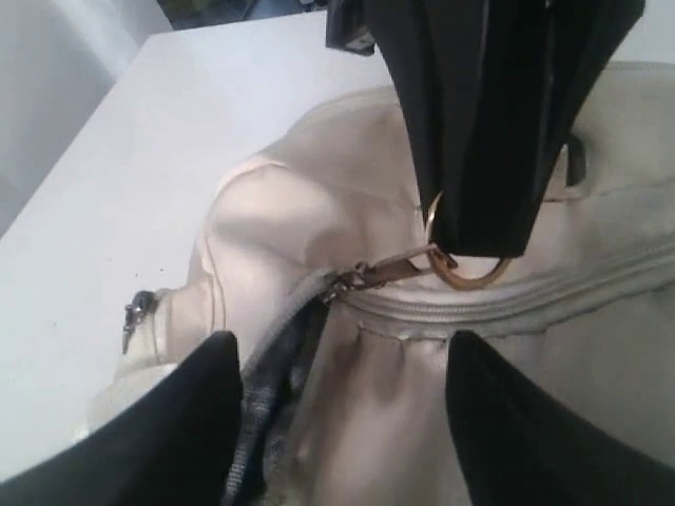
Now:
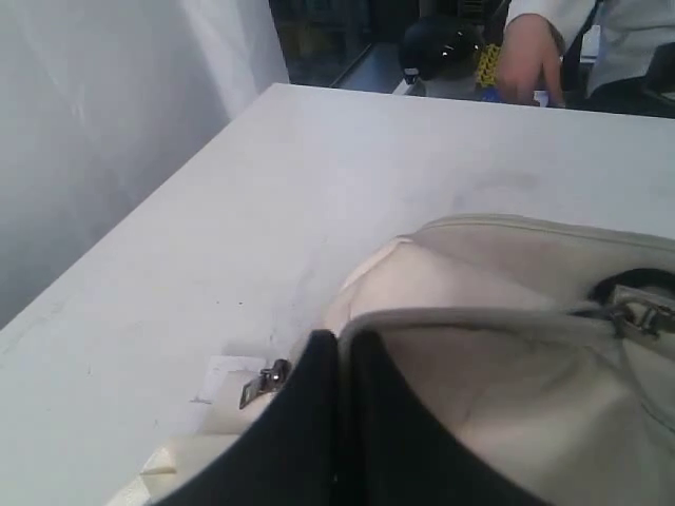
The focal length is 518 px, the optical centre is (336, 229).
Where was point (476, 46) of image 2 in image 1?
out of view
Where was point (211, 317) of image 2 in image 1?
[131, 291]
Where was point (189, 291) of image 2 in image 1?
[102, 271]
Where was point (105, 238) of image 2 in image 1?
[3, 240]
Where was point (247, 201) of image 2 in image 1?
[146, 164]
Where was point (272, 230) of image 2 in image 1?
[179, 186]
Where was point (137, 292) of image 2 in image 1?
[47, 286]
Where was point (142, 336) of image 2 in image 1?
[62, 329]
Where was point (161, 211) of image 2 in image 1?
[57, 196]
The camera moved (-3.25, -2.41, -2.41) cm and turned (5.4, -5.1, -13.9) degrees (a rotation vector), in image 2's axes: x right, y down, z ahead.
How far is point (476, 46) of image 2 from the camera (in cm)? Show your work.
Same point in image 1: out of view, so can't triangulate
Depth by eye ≈ 154.2 cm
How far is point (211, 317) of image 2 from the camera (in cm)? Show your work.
Same point in image 1: (131, 291)
Lens distortion: small
Corrected for the turn = (131, 291) rotated by (-5.4, 5.1, 13.9) degrees = (166, 293)
Shift in x = 166 - 211 = -45 px
Pixels from centre = 166 - 336 = -170 px
Depth = (focal length * move right - pixels from centre * move ahead) / shift = (518 * (-3.25) - (-170) * (-2.41)) / (-45) = (-1683.5 - 409.7) / (-45) = -2093.2 / (-45) = 46.5 cm
